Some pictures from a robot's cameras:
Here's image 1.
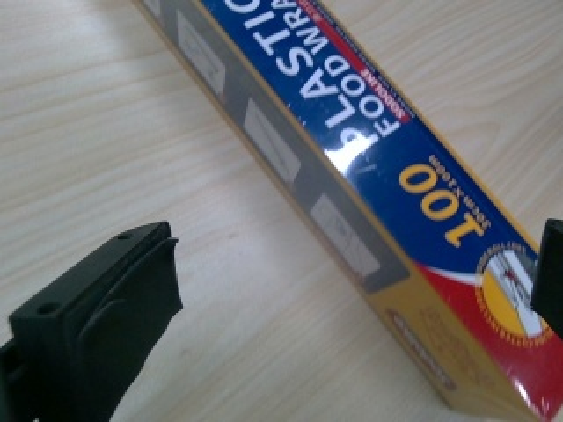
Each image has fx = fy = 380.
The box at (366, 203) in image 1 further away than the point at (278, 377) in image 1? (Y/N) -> N
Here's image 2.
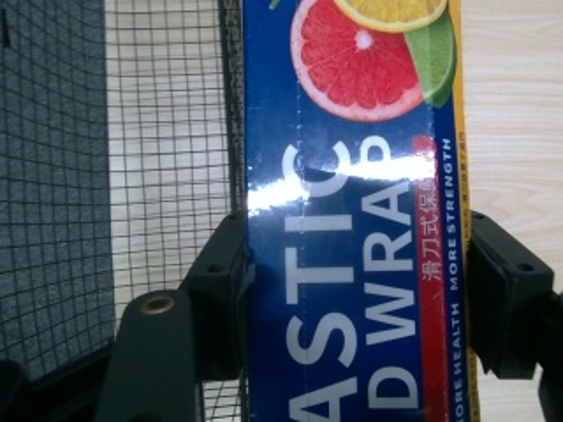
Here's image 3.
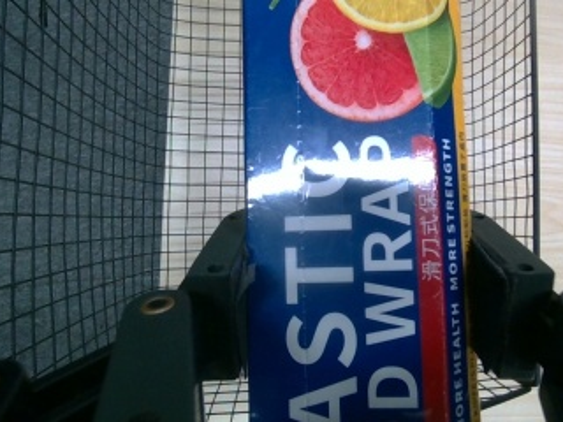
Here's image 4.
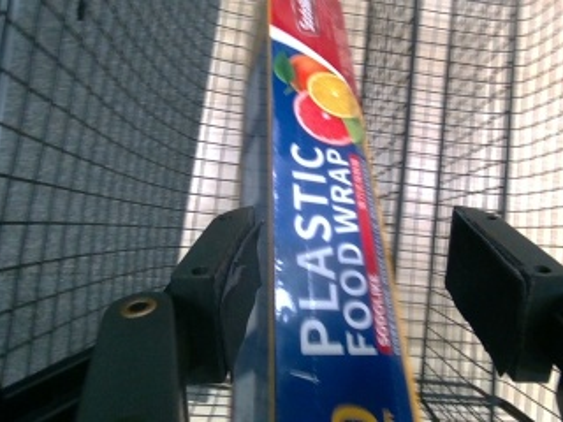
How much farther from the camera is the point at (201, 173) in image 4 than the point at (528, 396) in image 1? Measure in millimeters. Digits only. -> 215
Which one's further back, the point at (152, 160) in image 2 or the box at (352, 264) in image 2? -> point at (152, 160) in image 2
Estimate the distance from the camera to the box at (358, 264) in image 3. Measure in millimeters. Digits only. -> 79
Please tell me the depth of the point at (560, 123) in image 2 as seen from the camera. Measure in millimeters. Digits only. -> 354
